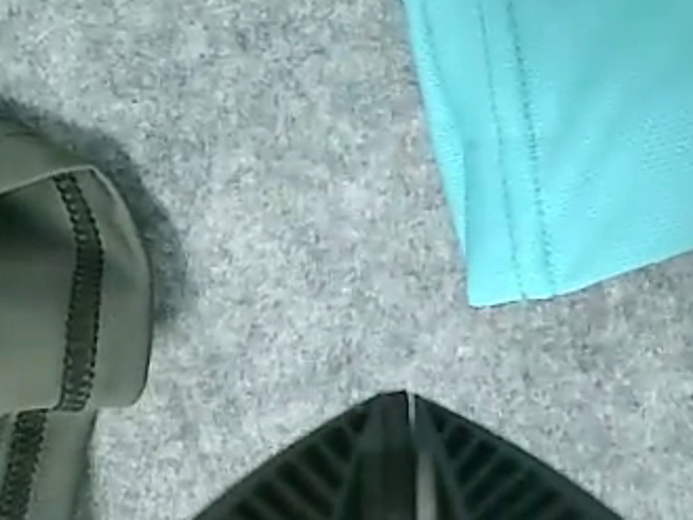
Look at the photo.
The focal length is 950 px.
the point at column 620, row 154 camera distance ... 205 mm
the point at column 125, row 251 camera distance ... 219 mm
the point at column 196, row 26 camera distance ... 215 mm
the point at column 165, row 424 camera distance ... 245 mm
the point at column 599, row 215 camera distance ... 208 mm
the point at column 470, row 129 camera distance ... 210 mm
